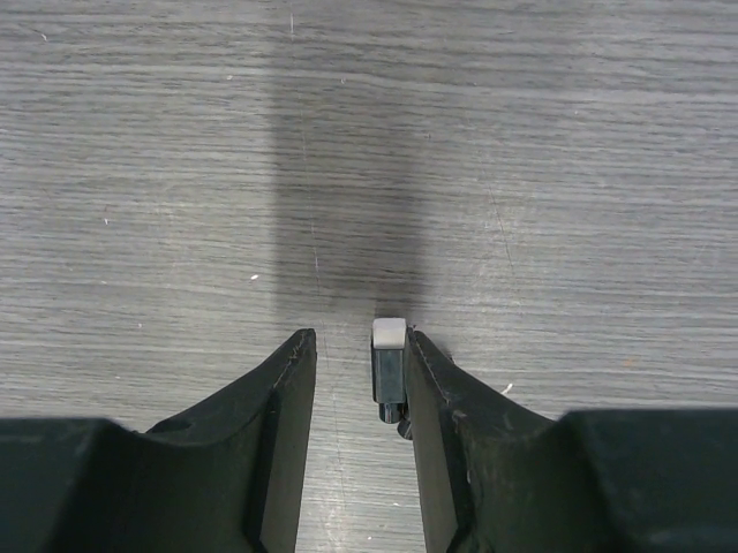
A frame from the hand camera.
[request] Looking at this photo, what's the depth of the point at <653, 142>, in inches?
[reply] Around 5.3 in.
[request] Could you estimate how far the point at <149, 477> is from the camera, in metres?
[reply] Around 0.042 m.
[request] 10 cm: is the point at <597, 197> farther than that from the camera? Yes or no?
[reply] Yes.
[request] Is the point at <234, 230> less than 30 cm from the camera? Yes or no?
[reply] Yes.
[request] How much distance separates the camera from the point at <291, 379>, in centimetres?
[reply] Around 9.9 cm.
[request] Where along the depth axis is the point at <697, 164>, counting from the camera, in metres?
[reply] Around 0.137 m.
